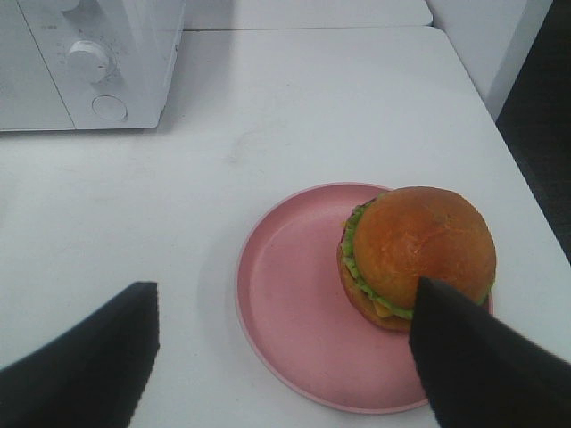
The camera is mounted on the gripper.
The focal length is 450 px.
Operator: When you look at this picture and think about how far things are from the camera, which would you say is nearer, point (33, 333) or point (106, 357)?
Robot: Point (106, 357) is closer.
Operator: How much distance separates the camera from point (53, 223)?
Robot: Close to 44.4 centimetres.
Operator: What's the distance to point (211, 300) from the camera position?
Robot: The depth is 38.9 centimetres.
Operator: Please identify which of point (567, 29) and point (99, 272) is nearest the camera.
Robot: That's point (99, 272).
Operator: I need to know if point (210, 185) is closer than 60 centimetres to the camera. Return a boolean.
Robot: True
